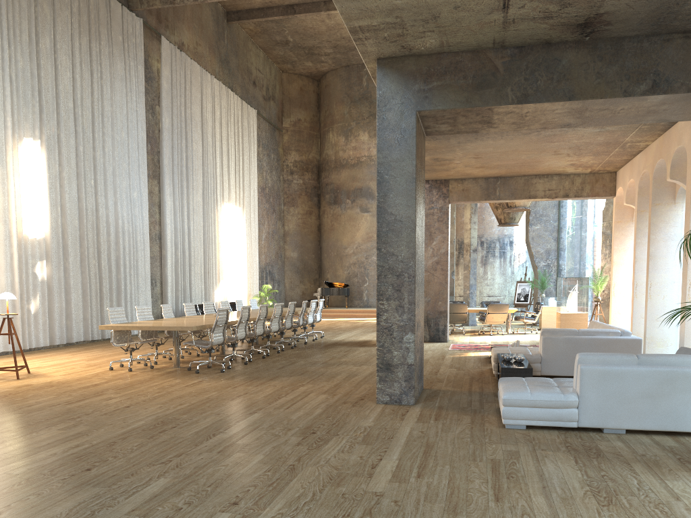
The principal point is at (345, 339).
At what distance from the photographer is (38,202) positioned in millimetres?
12552

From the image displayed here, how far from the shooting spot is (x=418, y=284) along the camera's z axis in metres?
7.00

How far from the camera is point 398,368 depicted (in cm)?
677

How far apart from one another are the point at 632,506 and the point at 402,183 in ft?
13.7

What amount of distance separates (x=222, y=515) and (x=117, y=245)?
13308 mm

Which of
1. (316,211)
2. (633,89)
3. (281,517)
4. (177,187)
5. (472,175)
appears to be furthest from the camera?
(316,211)

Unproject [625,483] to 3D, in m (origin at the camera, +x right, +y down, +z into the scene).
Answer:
(1.92, 0.99, 4.07)

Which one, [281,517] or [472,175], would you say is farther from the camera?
[472,175]

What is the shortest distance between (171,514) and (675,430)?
14.4ft

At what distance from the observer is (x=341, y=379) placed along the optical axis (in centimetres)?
867

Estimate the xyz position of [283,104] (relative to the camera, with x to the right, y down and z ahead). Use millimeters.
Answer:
(-3000, -11266, 28505)

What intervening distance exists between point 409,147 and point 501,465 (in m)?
3.72

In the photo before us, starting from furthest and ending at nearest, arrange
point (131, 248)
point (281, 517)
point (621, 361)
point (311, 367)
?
point (131, 248) → point (311, 367) → point (621, 361) → point (281, 517)

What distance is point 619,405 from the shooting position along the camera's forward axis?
17.7ft

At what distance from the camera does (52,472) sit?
436cm

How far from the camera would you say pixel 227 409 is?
6.60 metres

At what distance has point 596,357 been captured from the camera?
18.1 ft

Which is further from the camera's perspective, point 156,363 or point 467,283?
point 467,283

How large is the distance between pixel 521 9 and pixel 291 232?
79.6 feet

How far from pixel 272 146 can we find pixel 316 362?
19183mm

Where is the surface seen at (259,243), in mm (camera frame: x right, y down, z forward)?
(-3738, -4143, 25762)

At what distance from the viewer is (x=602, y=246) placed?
17458 mm

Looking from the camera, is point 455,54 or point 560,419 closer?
point 560,419
